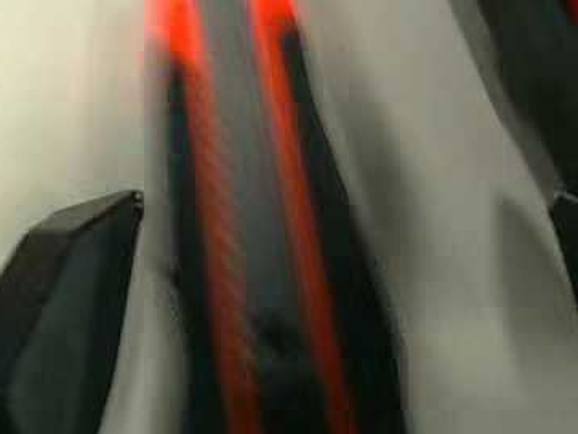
From where this photo was taken, how far away is point (505, 229)? approximately 11.1 centimeters
Any idea how far point (112, 372) is from point (100, 337)? approximately 0.9 centimeters
Estimate the distance that separates point (80, 244) and point (401, 268). approximately 5.3 centimeters
Compute the depth difference, point (401, 268) minus point (100, 337). approximately 2.3 centimeters
Distance, point (505, 229) to point (490, 189)? approximately 0.8 centimeters
